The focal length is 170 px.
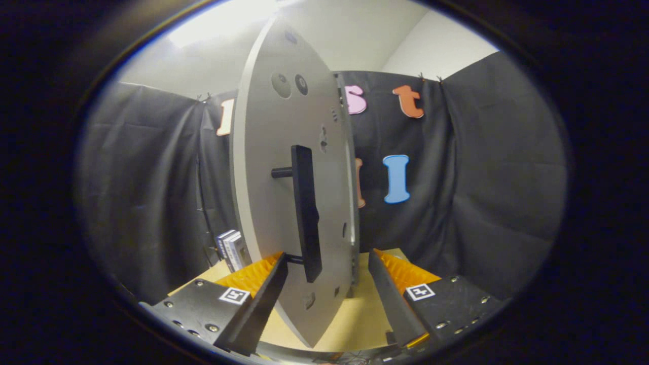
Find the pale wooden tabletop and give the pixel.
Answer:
(357, 314)

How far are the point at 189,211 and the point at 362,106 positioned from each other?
1324mm

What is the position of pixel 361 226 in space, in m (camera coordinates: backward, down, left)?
(-0.948, 0.253, -0.194)

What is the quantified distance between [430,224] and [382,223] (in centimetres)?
34.4

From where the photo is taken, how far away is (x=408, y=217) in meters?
0.93

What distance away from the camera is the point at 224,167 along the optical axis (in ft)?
2.94

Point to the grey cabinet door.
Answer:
(272, 163)

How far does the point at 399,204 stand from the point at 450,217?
42.9 cm

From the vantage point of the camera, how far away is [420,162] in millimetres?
873

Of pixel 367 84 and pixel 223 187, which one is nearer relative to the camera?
pixel 367 84

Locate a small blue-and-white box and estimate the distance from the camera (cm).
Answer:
(230, 248), 66.3 cm

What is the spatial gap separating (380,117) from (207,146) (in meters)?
1.12

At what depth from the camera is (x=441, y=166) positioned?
2.776ft

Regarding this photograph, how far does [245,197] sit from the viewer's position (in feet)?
0.43

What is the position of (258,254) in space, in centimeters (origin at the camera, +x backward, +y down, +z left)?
(-13.3, 6.9, 6.5)

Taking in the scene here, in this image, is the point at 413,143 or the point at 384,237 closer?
the point at 413,143

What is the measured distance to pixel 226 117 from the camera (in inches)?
33.64

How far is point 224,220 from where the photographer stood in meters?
0.92

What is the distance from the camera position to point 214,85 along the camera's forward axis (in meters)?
0.94
